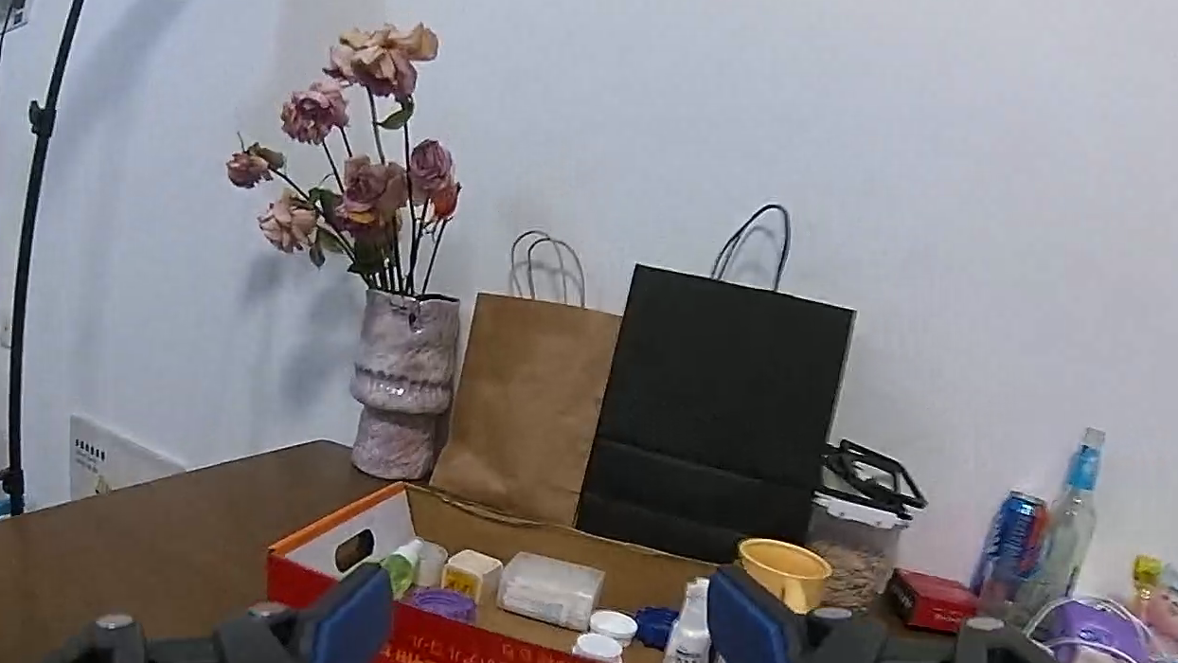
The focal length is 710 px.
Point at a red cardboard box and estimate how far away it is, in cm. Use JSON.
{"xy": [515, 656], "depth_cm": 42.8}
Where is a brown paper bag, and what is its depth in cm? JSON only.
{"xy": [537, 357], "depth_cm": 87.4}
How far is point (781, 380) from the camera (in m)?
0.72
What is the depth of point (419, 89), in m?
0.96
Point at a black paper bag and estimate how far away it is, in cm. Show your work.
Location: (710, 439)
Endpoints: (604, 396), (825, 445)
Size in pixels = sqrt((825 - 604)**2 + (445 - 396)**2) = 226 px
Physical size ~ 25.2 cm
Depth = focal length * physical size / size in pixels = 710 * 25.2 / 226 = 79.2 cm
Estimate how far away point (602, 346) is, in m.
0.84
